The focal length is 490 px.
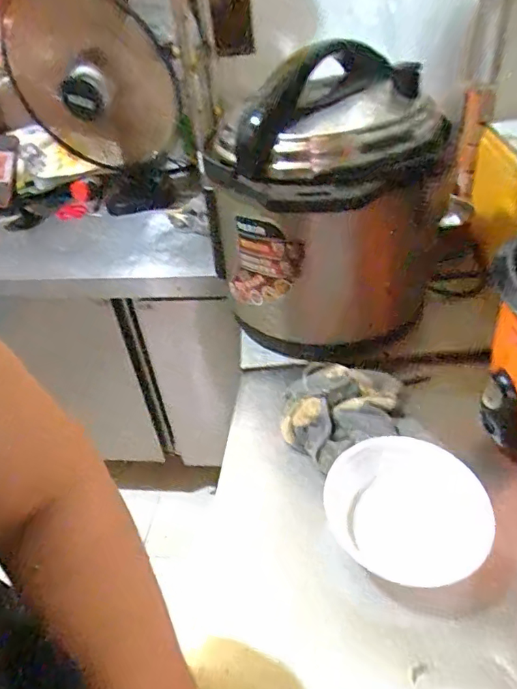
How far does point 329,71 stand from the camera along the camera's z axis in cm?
71.1

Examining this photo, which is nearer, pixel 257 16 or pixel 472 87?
pixel 472 87

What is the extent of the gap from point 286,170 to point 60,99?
689 millimetres

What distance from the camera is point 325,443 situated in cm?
60.6

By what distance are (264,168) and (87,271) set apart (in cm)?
56.5

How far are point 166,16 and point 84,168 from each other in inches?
16.04

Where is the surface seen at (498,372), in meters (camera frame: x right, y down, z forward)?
(0.268, 0.032, 0.549)

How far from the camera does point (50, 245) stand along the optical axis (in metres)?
1.103

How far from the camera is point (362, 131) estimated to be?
1.883ft

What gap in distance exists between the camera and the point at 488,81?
3.332 ft

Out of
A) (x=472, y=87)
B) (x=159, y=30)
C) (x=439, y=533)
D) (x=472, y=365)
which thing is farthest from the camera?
(x=159, y=30)

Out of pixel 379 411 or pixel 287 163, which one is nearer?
pixel 287 163

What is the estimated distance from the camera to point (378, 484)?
54.1cm

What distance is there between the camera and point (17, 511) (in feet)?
0.998

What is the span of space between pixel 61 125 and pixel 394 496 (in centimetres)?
101.8

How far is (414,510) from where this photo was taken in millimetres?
513

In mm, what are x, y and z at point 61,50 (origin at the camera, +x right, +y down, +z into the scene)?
(-461, -688, 1154)

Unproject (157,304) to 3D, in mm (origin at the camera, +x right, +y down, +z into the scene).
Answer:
(-211, -83, 1025)

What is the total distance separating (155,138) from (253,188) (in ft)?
2.708

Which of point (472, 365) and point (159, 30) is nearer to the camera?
point (472, 365)

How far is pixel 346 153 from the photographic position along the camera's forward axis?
0.564 metres

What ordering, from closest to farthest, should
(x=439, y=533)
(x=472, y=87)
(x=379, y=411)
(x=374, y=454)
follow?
(x=439, y=533) → (x=374, y=454) → (x=379, y=411) → (x=472, y=87)

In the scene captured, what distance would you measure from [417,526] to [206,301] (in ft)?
1.999
